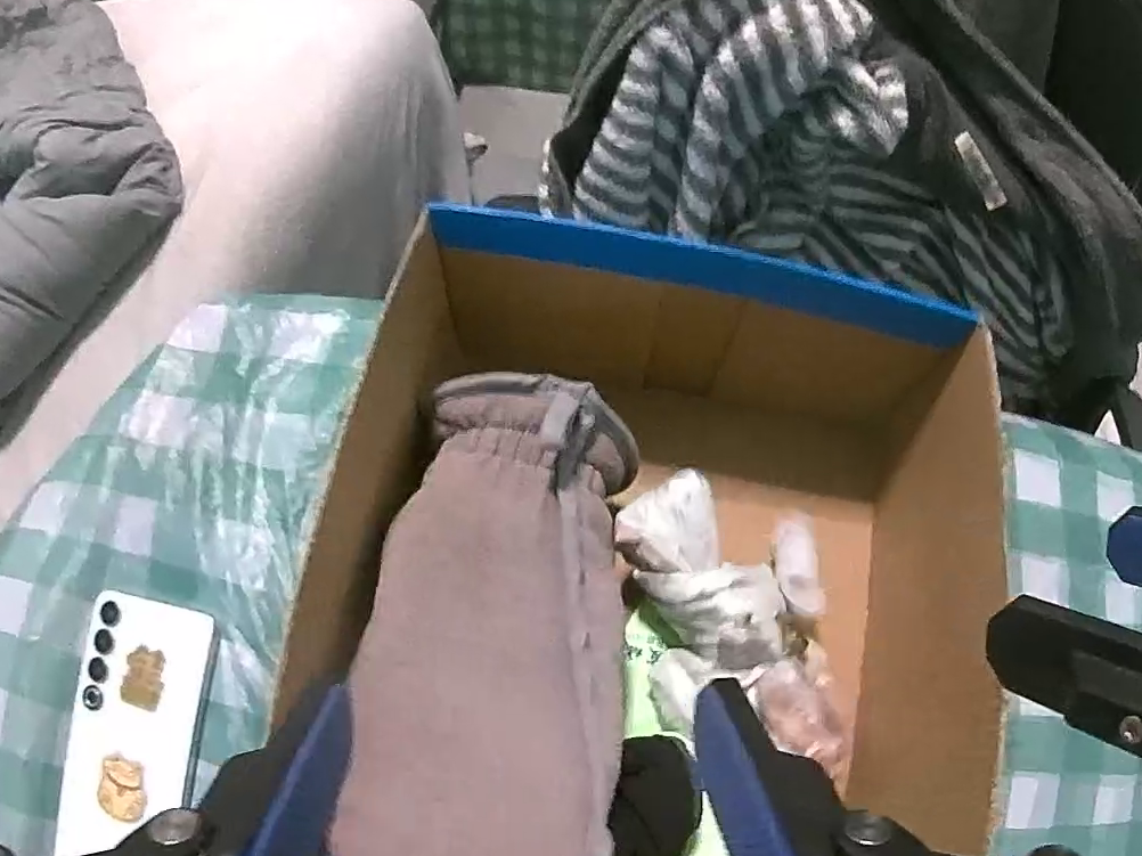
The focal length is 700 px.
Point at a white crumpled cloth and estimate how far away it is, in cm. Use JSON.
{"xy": [703, 583], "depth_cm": 26.7}
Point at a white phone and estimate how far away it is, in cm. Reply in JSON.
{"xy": [139, 718], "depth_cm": 29.1}
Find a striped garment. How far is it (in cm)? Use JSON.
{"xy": [808, 125], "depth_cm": 34.8}
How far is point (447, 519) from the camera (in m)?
0.255
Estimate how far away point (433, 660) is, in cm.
23.7
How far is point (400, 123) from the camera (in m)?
0.919
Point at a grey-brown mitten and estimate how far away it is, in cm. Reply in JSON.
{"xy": [488, 651], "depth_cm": 23.8}
